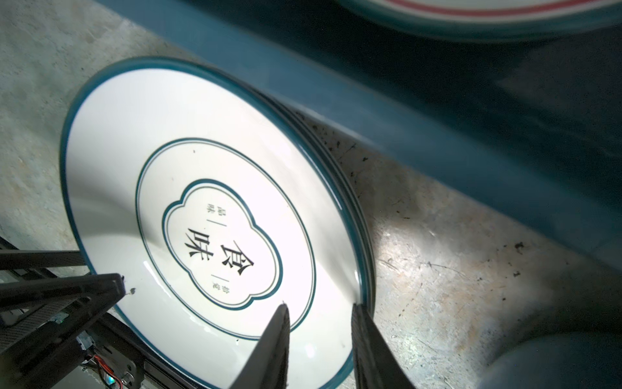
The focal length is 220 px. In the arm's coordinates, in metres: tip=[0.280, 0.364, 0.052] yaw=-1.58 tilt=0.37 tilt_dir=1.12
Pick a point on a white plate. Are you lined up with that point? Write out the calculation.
White plate: pixel (212, 207)
Going straight down, the gripper lands at: (328, 289)
Offset right in the image: about -0.069 m
Offset up in the image: about 0.031 m
Image right, in the arm's axes = (cos(yaw), sin(yaw)) = (cos(-1.58), sin(-1.58)) = (-0.009, -1.000)
Image up, in the arm's axes = (-sin(yaw), cos(yaw)) = (1.000, -0.009)
Move = offset right * image right + offset up * image up = -0.069 * (-0.009, -1.000) + 0.031 * (1.000, -0.009) = (0.032, 0.069) m
New position = tip + move = (0.280, 0.364) + (0.032, 0.069) = (0.312, 0.433) m
Distance to move = sqrt(0.032^2 + 0.069^2) = 0.076 m
Lined up (within 0.02 m)? 0.076 >= 0.02, so no
